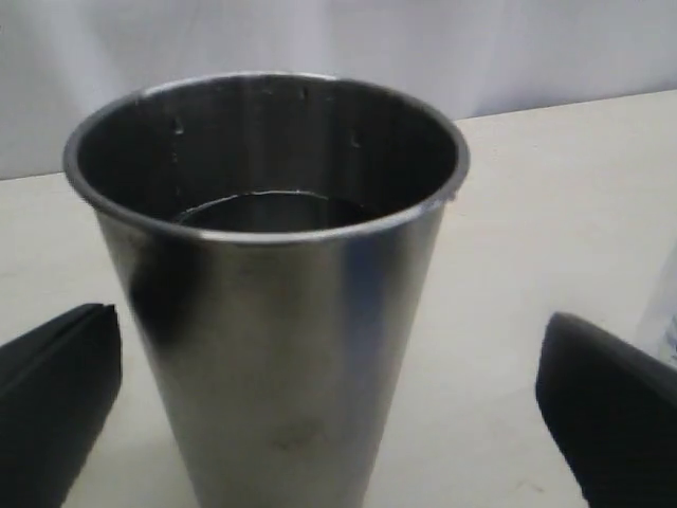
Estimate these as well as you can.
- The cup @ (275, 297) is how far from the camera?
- Around 9.2 centimeters.
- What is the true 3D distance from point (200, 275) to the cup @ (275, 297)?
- I get 1.3 centimeters.
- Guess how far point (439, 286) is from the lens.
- Around 30.1 centimeters.
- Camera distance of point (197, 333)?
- It's roughly 10.1 centimeters from the lens.
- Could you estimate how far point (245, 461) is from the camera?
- Its depth is about 13.0 centimeters.
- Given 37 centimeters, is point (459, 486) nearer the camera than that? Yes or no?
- Yes
